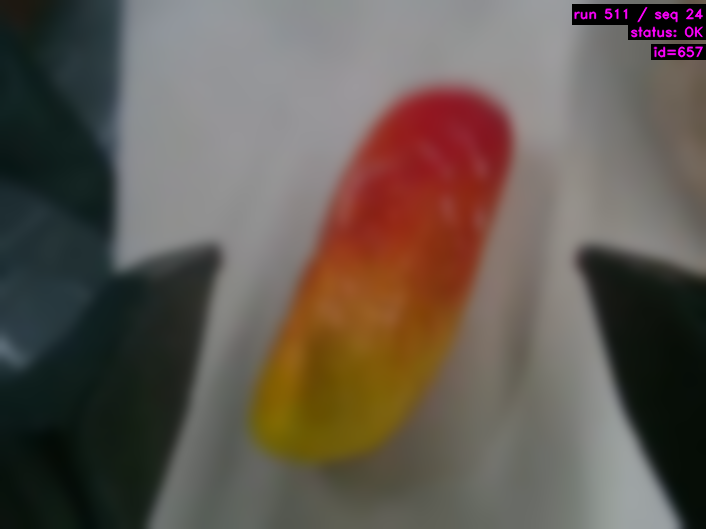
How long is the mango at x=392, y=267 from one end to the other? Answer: 11.5 centimeters.
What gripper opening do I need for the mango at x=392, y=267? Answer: 4.4 centimeters.
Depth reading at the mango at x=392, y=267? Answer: 13.2 centimeters.
